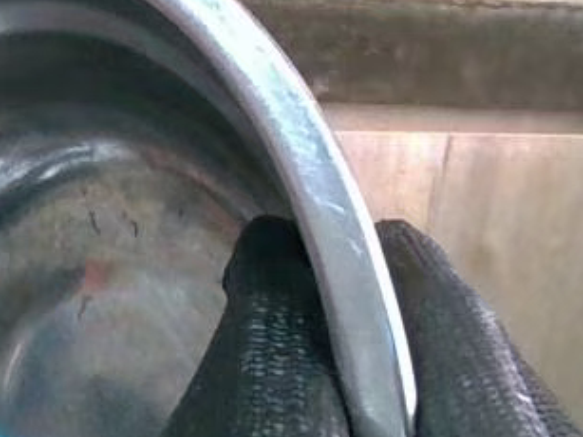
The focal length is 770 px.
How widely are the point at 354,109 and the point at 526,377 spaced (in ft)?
1.505

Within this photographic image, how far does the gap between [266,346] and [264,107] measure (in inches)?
0.88

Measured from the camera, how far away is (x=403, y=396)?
0.064 m

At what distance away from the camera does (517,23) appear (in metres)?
0.498

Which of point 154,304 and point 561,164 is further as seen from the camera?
point 561,164

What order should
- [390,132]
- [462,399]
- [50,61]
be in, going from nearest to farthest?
1. [462,399]
2. [50,61]
3. [390,132]

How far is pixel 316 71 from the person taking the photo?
0.501 m

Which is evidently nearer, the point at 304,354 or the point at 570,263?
the point at 304,354

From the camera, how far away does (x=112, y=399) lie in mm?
139

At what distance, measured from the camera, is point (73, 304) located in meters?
0.146

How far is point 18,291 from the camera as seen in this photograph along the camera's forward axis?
0.492 ft

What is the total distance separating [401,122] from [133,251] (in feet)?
1.330

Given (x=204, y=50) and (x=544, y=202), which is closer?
(x=204, y=50)

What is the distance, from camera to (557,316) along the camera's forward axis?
615 mm

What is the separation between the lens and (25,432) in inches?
5.82

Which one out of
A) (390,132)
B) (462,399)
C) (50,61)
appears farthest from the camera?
(390,132)

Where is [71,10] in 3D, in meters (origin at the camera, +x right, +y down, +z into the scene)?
(-0.033, -0.031, 0.114)

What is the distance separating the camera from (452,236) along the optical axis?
571mm

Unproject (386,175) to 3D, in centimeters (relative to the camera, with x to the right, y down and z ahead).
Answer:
(6.6, -3.1, 54.1)

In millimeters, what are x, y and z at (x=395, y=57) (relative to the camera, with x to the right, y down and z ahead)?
(68, -105, 501)

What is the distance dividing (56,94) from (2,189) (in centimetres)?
2.6

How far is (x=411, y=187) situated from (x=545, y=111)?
0.105 m

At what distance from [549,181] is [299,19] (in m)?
0.218
